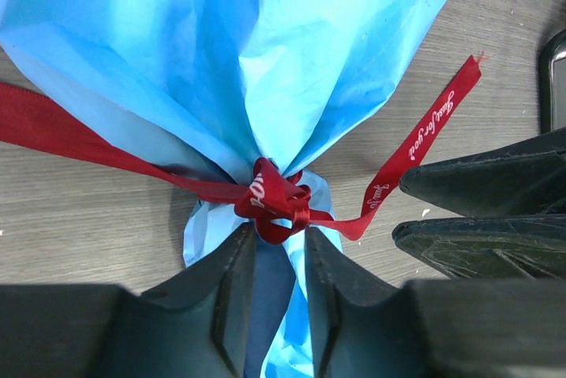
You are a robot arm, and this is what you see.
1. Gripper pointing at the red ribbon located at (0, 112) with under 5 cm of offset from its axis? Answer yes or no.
No.
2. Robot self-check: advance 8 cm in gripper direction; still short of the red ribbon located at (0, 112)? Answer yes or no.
No.
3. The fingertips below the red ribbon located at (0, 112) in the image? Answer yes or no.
Yes.
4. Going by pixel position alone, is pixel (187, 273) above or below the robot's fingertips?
Below.
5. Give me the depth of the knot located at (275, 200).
About 12.6 cm.
